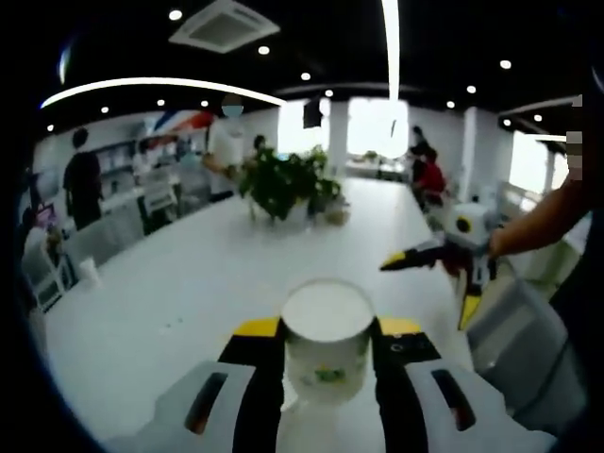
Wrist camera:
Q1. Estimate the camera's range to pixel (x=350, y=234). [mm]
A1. about 736 mm

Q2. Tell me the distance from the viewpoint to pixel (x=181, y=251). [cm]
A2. about 58.1 cm

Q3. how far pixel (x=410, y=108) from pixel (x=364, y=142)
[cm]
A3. about 155.3 cm

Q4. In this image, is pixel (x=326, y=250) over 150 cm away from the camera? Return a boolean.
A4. false

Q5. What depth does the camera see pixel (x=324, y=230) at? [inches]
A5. about 30.2 in

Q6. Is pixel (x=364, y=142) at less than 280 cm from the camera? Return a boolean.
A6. false

